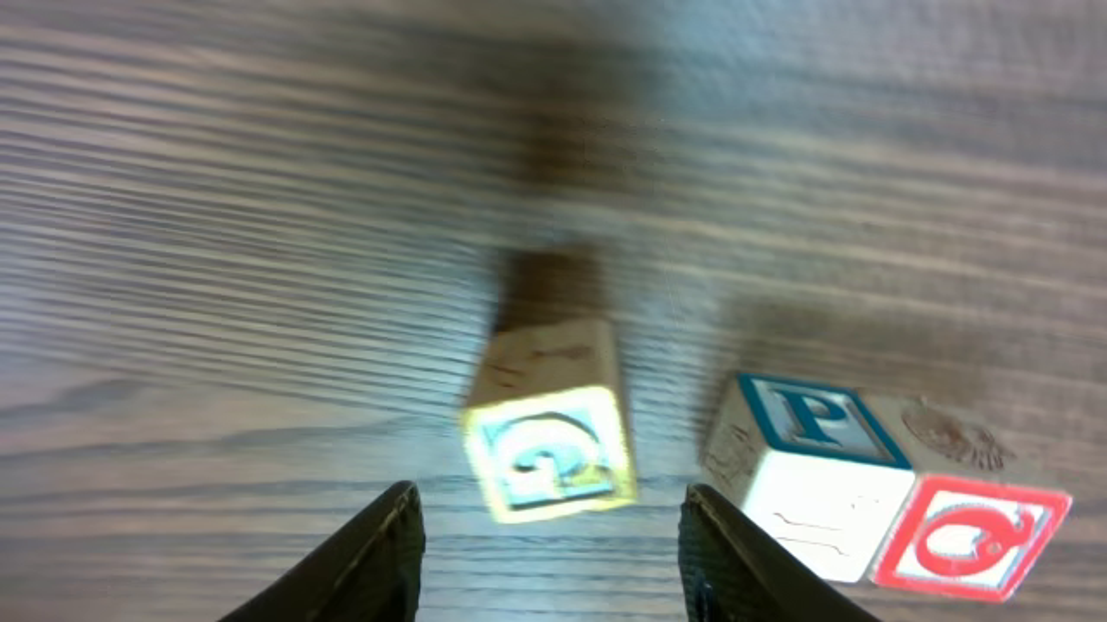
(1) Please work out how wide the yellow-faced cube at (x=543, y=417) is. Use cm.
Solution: 3.0 cm.
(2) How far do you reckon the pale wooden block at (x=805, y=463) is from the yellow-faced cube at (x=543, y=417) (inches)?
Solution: 2.0 in.
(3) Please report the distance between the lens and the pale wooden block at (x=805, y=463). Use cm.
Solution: 10.5 cm.
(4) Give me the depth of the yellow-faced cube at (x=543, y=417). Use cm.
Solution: 10.3 cm.
